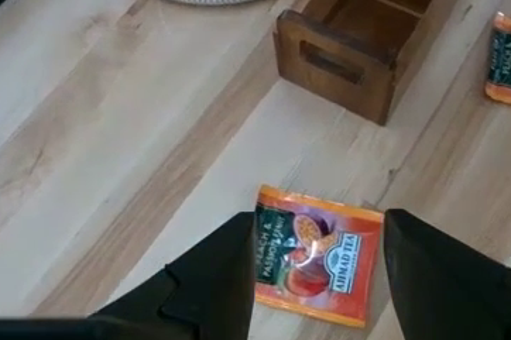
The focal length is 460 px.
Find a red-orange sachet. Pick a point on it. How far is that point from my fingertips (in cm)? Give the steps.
Where the fingertips would meet: pixel (322, 233), depth: about 11.0 cm
Red-orange sachet: pixel (316, 254), depth: about 25.4 cm
Forward = object depth - fingertip depth = 25.4 - 11.0 = 14.4 cm
Right of the fingertips: about 1.0 cm
Down from the fingertips: about 3.7 cm
Straight-line distance = sqrt(forward^2 + right^2 + down^2) = sqrt(14.4^2 + 1.0^2 + 3.7^2) = 14.9 cm
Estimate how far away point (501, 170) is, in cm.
26.9
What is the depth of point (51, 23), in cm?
33.9
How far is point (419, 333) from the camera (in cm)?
8.5
